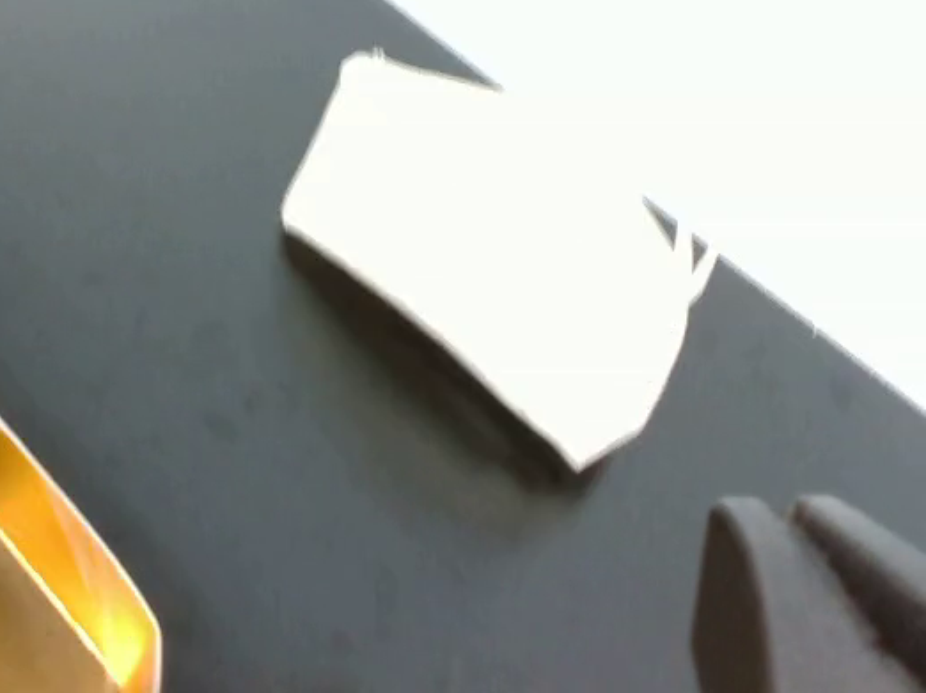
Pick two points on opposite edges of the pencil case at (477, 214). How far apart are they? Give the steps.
Real span ≈ 21.3 cm
Endpoints: (334, 92), (667, 376)
Span in pixels = sqrt((667 - 334)^2 + (376 - 92)^2) = 438 px
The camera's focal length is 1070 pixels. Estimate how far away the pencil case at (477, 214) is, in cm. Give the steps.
Depth = focal length * real span / span in pixels = 1070 * 21.3 / 438 = 52.0 cm
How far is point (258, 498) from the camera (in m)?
0.43
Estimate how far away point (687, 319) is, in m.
0.57
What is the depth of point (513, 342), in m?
0.48
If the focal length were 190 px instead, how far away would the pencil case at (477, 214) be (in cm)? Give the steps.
Depth = focal length * real span / span in pixels = 190 * 21.3 / 438 = 9.2 cm
